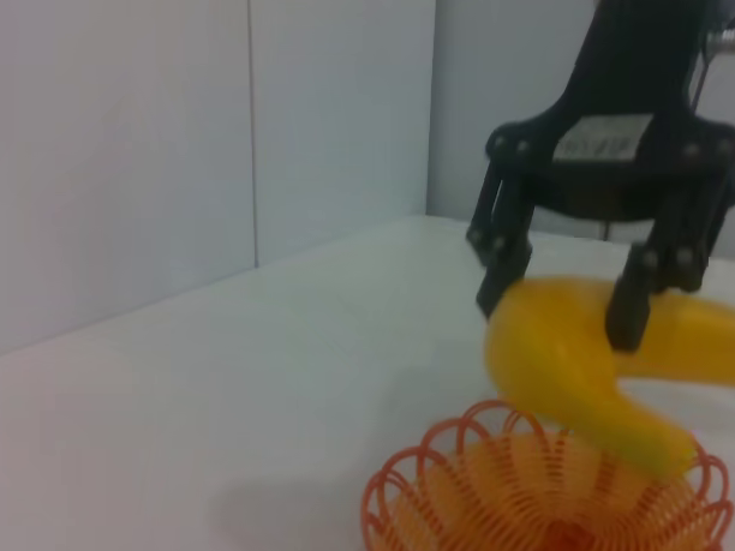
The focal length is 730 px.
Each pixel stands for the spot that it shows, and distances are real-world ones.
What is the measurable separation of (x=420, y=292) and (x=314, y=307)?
11.5 cm

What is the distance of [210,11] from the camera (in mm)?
674

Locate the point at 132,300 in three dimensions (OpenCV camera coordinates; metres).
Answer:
(-0.213, 0.023, 0.663)

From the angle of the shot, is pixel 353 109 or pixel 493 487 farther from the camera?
pixel 353 109

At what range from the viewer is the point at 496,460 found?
1.203ft

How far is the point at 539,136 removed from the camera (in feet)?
1.105

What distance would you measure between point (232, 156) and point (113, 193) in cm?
14.9

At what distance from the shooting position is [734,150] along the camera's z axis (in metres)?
0.292

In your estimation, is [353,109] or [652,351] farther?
[353,109]

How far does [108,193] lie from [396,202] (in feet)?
1.645

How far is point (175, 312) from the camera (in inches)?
26.18

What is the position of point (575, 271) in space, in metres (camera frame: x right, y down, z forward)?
(0.233, -0.004, 0.827)

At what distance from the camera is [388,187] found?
1.016 meters

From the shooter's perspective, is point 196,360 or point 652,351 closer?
point 652,351

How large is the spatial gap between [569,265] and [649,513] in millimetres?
523

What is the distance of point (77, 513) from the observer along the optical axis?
379 millimetres

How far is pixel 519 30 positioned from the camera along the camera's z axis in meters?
0.992
